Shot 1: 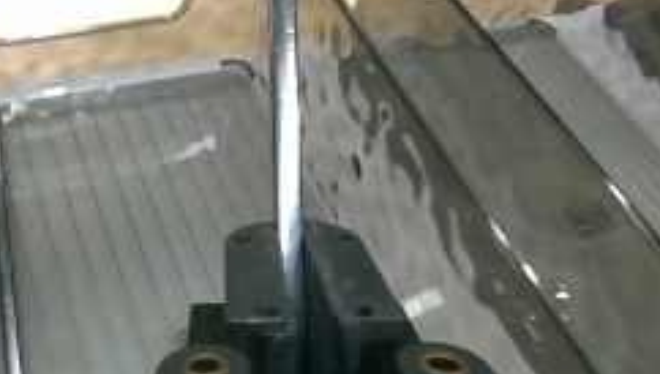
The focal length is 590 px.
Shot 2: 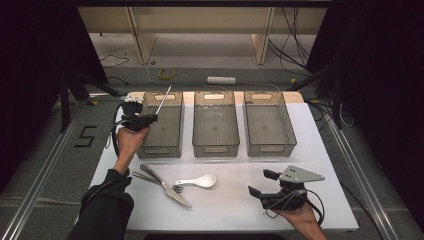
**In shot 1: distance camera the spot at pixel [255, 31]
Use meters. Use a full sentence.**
The image puts the spot at pixel [255, 31] at a depth of 0.275 metres.

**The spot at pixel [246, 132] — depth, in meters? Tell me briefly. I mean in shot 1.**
The spot at pixel [246, 132] sits 0.264 metres from the camera.

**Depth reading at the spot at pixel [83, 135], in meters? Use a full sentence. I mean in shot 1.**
The z-distance from the camera to the spot at pixel [83, 135] is 0.238 metres.

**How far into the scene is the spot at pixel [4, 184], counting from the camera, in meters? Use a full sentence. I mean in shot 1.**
The spot at pixel [4, 184] lies at roughly 0.214 metres from the camera.

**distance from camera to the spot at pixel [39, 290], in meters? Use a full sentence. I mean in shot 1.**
The spot at pixel [39, 290] is at a depth of 0.194 metres.

